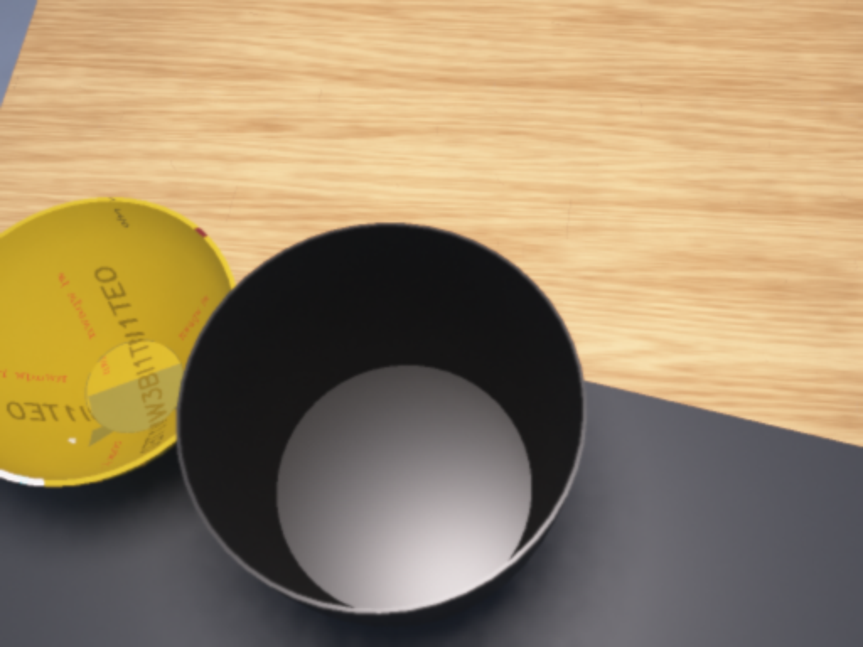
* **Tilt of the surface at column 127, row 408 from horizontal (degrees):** 0
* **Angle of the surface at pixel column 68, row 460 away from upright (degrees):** 33
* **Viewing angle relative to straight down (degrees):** 25
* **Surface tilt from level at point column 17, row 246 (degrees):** 70
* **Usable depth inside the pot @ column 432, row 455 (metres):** 0.109
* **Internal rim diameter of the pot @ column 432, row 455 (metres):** 0.135
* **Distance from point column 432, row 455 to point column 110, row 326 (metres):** 0.166
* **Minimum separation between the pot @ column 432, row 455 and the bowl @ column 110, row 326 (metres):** 0.005
